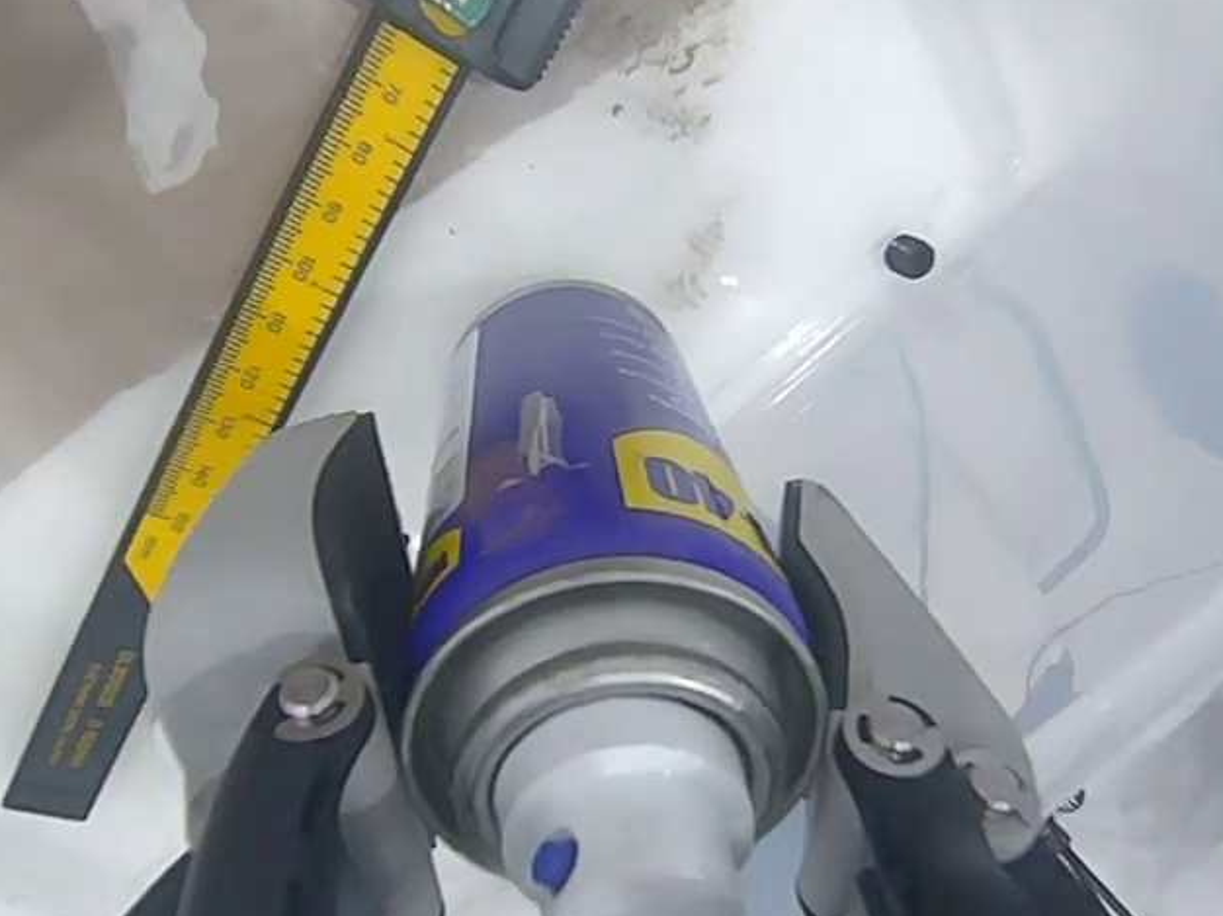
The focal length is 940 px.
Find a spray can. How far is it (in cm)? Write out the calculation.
Location: (620, 690)
Opposite edges: (403, 730), (773, 553)
Size in pixels = sqrt((773 - 403)**2 + (730 - 553)**2) = 410 px
Actual size ~ 4.3 cm
Distance from the camera = focal length * actual size / size in pixels = 940 * 4.3 / 410 = 9.9 cm
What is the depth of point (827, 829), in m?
0.091
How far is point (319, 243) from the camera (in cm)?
14.6
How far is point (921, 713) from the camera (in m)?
0.096
